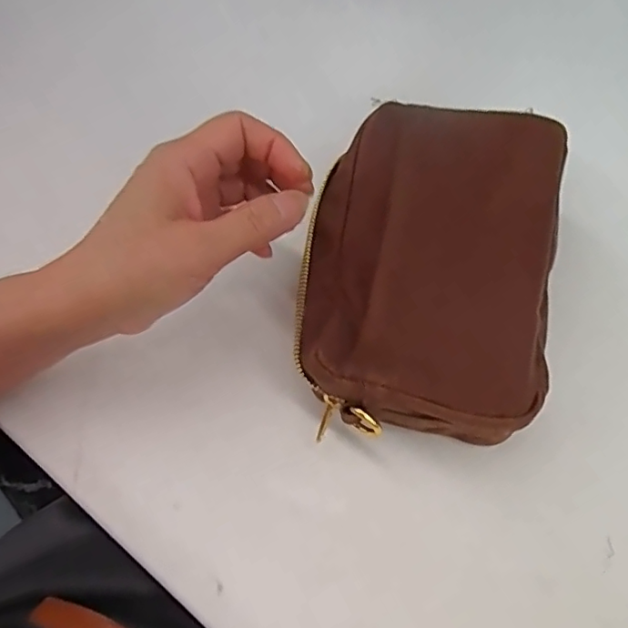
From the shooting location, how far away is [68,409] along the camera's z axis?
1.008 feet

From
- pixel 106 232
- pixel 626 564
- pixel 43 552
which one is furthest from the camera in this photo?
pixel 43 552

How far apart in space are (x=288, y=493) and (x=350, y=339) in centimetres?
8.9

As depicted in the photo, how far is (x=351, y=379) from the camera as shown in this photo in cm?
26.2

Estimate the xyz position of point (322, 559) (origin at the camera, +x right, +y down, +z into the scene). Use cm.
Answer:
(0.4, 12.4, 28.6)

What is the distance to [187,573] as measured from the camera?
0.282 meters

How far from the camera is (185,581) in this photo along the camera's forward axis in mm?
281

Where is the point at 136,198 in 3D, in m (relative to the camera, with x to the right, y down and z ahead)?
(-0.078, -0.051, 0.250)

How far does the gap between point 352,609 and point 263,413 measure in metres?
0.106

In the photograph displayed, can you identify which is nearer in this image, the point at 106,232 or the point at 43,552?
the point at 106,232

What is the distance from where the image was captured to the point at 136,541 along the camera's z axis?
28.4cm

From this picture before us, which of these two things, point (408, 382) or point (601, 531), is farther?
point (601, 531)

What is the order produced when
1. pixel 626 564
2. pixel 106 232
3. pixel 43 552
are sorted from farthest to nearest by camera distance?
pixel 43 552 → pixel 626 564 → pixel 106 232

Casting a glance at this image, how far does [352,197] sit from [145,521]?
204 mm

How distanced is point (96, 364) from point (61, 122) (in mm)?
341

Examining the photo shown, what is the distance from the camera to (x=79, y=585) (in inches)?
15.54

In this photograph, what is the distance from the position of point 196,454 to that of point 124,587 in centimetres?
18.4

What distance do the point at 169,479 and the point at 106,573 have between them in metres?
0.171

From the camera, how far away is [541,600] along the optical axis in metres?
0.270

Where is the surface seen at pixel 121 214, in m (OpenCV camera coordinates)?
(-0.085, -0.044, 0.250)

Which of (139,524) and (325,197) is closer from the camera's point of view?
(139,524)

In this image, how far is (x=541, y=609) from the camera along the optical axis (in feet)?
0.879

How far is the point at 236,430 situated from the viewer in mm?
301
